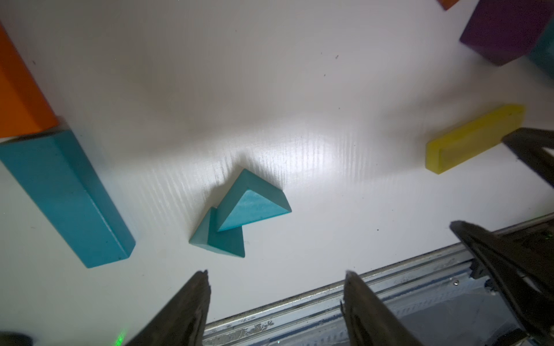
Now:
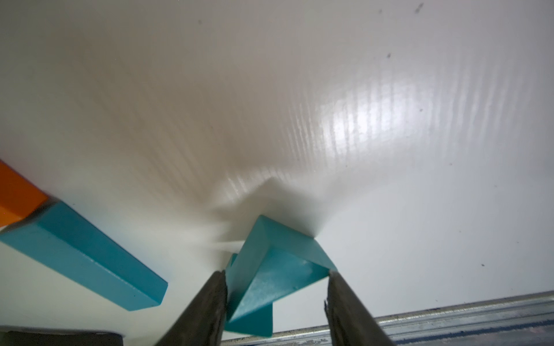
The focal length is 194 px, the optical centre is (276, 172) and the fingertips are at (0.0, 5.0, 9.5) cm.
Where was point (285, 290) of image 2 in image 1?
[255, 218]
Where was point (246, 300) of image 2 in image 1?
[229, 218]
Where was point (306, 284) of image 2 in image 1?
[270, 216]
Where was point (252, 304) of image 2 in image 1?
[233, 222]
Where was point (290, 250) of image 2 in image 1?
[262, 193]
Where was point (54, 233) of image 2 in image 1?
[62, 152]
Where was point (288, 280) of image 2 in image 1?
[258, 212]
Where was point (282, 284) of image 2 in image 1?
[253, 213]
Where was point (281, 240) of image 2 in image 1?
[257, 186]
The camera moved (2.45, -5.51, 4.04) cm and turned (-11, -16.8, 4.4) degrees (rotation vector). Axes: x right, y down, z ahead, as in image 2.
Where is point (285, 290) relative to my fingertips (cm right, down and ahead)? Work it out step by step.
In image 1: (255, 218)
Lens distortion: small
Corrected for the turn = (255, 218) rotated by (11, 16.8, -4.4) degrees = (314, 179)
Shift in y = 179 - 290 = -111 px
Pixels from centre = 179 - 172 = 7 px
Depth = (focal length · move down - pixels from centre · move ahead) / shift = (194 · (-5.51) - 7 · 4.04) / (-111) = (-1068.94 - 28.28) / (-111) = -1097.22 / (-111) = 9.9 cm
Right of the camera ≈ 0.5 cm
Down from the camera ≈ 5.7 cm
Offset = (right, down, depth) - fingertips = (0.5, 5.7, 9.9) - (0.0, 5.0, 9.5) = (0.5, 0.7, 0.4) cm
Between the fingers? yes
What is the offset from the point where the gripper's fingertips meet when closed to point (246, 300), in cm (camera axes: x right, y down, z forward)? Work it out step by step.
In image 1: (229, 218)
Lens distortion: small
Corrected for the turn = (229, 218) rotated by (11, 16.8, -4.4) degrees = (289, 180)
Shift in y = 180 - 300 = -120 px
Pixels from centre = 180 - 172 = 8 px
Depth = (focal length · move down - pixels from centre · move ahead) / shift = (194 · (-5.51) - 8 · 4.04) / (-120) = (-1068.94 - 32.32) / (-120) = -1101.26 / (-120) = 9.2 cm
Right of the camera ≈ -1.4 cm
Down from the camera ≈ 5.7 cm
Offset = (right, down, depth) - fingertips = (-1.4, 5.7, 9.2) - (0.0, 5.0, 9.5) = (-1.4, 0.7, -0.3) cm
Between the fingers? yes
